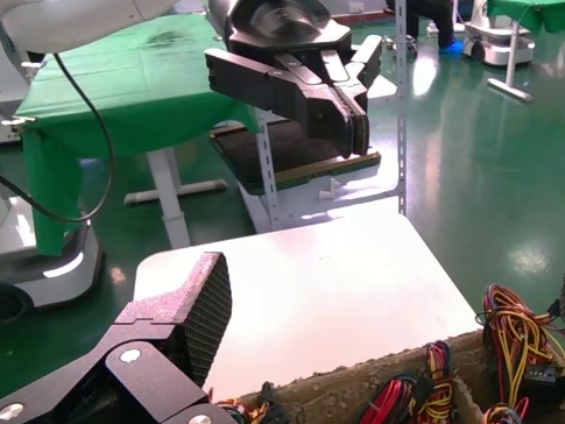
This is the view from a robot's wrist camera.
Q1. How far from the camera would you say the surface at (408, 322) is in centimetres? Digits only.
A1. 86

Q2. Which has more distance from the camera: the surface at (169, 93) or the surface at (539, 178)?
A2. surface at (539, 178)

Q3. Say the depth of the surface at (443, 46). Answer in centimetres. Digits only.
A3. 449

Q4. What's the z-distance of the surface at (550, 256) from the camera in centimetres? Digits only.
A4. 186

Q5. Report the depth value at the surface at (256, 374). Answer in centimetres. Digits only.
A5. 80

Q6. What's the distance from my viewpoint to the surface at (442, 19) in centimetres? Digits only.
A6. 434

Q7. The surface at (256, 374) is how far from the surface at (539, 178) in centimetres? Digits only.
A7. 211

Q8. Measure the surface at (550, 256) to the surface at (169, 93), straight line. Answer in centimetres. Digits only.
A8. 149

